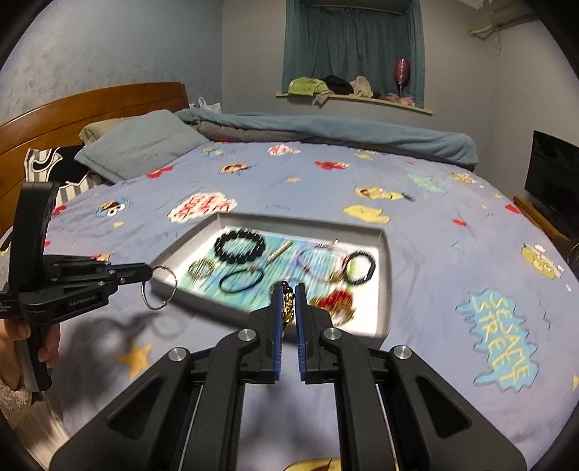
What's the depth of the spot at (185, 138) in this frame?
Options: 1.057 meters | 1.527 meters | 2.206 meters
1.057 meters
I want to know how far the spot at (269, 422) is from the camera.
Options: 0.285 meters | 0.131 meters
0.131 meters
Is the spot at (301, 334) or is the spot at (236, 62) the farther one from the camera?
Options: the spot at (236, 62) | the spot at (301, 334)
the spot at (236, 62)
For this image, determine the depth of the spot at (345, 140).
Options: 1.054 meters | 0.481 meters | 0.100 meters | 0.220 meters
1.054 meters
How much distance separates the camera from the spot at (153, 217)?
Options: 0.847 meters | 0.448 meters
0.448 meters
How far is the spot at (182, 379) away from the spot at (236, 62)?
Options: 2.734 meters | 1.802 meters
2.734 meters
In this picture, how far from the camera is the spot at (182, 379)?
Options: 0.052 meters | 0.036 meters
0.052 meters
